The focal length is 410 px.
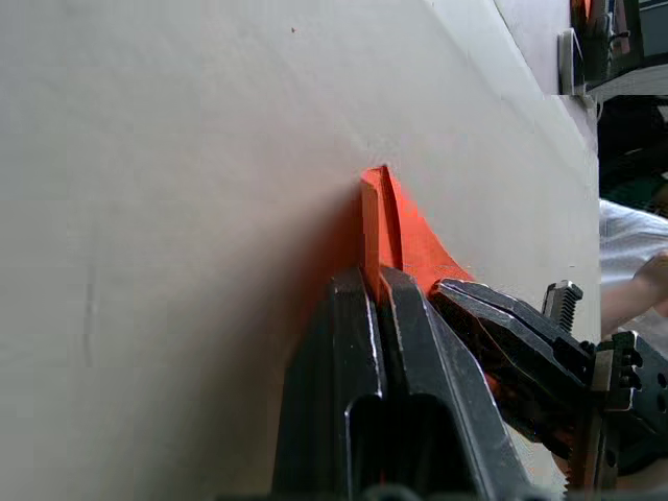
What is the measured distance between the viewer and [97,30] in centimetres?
7.3

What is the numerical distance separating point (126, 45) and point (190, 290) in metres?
0.05

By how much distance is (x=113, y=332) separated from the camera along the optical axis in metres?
0.07

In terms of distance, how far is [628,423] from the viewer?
0.459ft

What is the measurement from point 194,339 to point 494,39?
0.25m

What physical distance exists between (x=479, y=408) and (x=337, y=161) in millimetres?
85

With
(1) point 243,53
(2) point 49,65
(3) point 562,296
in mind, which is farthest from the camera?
(3) point 562,296

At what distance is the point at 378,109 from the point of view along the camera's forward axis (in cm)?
14.5

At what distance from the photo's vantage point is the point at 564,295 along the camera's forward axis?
7.79 inches

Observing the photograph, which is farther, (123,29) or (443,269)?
(443,269)

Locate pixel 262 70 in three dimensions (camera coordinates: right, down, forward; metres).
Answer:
(-0.018, -0.045, 0.103)

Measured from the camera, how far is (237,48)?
9.7cm

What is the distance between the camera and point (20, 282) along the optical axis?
63 mm

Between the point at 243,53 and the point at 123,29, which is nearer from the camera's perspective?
the point at 123,29

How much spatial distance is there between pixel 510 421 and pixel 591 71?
422mm

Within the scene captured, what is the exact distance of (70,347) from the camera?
0.07 m

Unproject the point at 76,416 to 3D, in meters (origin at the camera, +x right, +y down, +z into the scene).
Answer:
(-0.043, 0.028, 0.069)

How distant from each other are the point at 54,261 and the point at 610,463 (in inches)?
6.87

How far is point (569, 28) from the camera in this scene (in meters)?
0.42

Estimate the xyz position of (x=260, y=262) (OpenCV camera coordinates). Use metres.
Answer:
(-0.018, 0.003, 0.100)

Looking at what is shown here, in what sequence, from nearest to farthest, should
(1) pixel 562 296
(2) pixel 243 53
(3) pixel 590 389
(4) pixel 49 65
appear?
(4) pixel 49 65 < (2) pixel 243 53 < (3) pixel 590 389 < (1) pixel 562 296

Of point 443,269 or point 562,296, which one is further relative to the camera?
point 562,296
